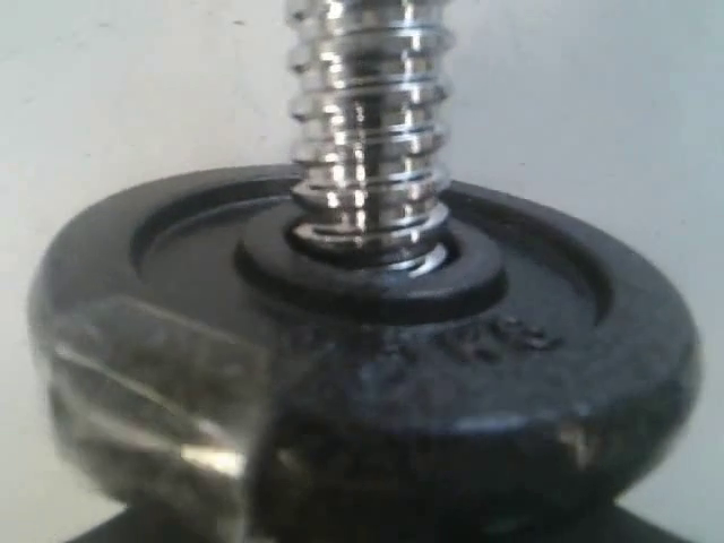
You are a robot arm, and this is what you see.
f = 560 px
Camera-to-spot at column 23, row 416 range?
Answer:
0.145 m
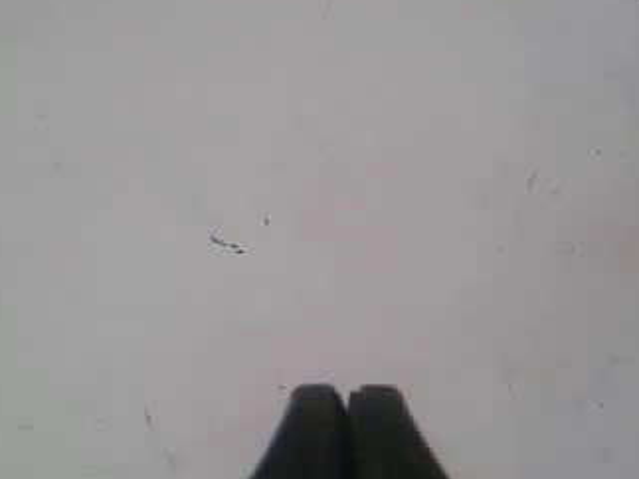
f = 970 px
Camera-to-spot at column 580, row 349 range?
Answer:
0.280 m
